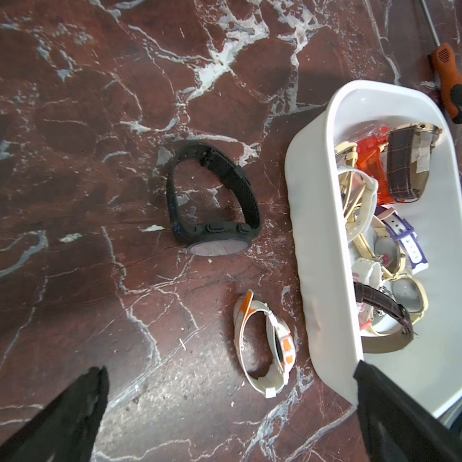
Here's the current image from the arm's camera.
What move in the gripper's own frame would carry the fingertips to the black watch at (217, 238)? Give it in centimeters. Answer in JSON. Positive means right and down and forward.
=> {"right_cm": -0.8, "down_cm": -1.4, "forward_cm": 7.4}
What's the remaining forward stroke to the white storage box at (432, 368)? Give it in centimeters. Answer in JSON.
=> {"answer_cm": 9.9}
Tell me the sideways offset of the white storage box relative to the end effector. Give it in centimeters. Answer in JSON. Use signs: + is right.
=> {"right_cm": 19.1}
